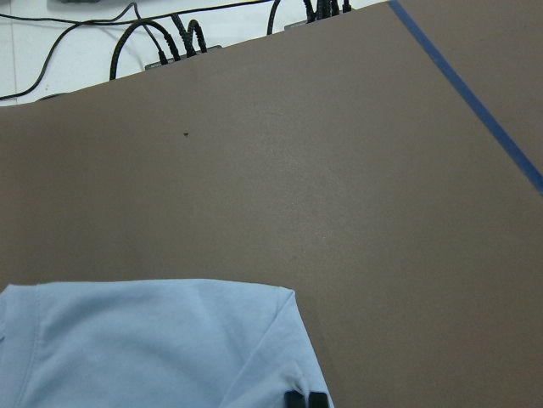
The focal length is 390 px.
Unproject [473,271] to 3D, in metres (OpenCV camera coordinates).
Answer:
(0.123, 0.042, 0.239)

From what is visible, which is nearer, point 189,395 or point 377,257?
point 189,395

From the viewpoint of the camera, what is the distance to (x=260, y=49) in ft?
1.116

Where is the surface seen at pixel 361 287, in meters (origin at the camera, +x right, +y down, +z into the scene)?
(0.053, 0.051, 0.236)

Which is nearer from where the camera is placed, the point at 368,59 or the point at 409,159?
the point at 409,159

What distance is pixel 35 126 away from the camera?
1.003ft

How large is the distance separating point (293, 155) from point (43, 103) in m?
0.208

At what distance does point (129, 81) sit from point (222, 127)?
96 mm

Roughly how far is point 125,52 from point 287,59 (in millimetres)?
262

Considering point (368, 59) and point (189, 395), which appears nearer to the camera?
point (189, 395)

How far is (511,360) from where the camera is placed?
8.41 inches

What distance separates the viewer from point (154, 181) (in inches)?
10.95

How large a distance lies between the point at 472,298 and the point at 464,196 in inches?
2.75

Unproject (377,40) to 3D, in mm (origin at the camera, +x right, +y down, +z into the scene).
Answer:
(91, -141, 341)

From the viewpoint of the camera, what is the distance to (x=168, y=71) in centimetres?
33.1

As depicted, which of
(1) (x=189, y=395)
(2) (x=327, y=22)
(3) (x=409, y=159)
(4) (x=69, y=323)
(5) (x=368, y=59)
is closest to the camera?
(1) (x=189, y=395)

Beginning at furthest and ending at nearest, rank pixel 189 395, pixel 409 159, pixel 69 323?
pixel 409 159 → pixel 69 323 → pixel 189 395

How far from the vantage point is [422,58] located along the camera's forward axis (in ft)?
1.077

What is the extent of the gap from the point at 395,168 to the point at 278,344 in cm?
14.6

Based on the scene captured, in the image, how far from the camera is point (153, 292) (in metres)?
0.238

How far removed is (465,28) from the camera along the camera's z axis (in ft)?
1.127

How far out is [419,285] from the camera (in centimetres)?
23.6

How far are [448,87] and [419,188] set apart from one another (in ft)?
0.327
